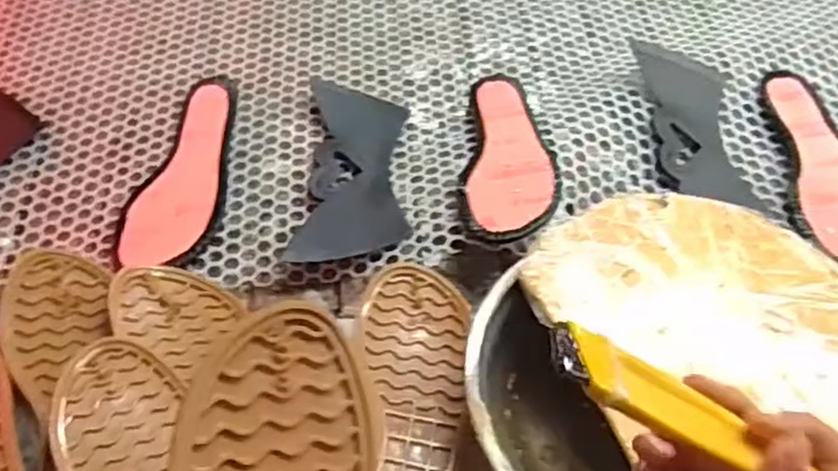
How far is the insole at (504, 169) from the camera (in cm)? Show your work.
Opposite edges: (516, 80), (499, 242)
Real span ≈ 13.9 cm
Span in the image = √((516 - 499)² + (242 - 80)²) = 163 px
Focal length ≈ 700 px
Distance = focal length · real span / span in the image = 700 · 13.9 / 163 = 59.7 cm
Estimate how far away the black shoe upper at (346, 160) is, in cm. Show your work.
Opposite edges: (332, 81), (303, 264)
Real span ≈ 16.1 cm
Span in the image = √((332 - 303)² + (264 - 81)²) = 185 px
Distance = focal length · real span / span in the image = 700 · 16.1 / 185 = 60.9 cm
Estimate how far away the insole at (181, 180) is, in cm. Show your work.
Opposite edges: (228, 81), (122, 268)
Real span ≈ 18.8 cm
Span in the image = √((228 - 122)² + (268 - 81)²) = 215 px
Distance = focal length · real span / span in the image = 700 · 18.8 / 215 = 61.2 cm
